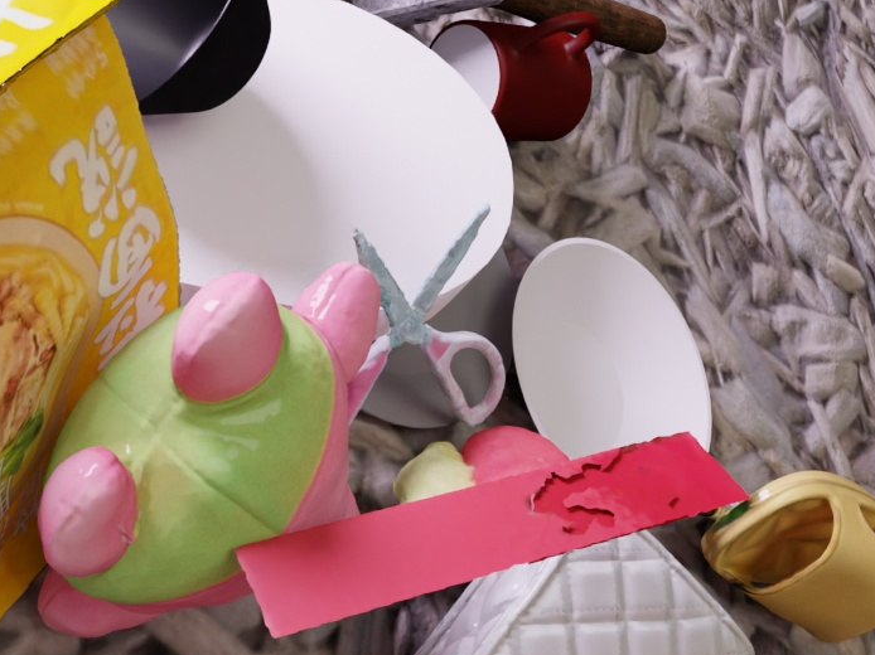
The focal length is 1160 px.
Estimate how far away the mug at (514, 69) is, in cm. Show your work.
Opposite edges: (432, 40), (595, 40)
Physical span: about 10.2 cm
Span in pixels = 595 - 432 = 163 px
Depth = focal length * physical span / span in pixels = 1160 * 10.2 / 163 = 72.6 cm
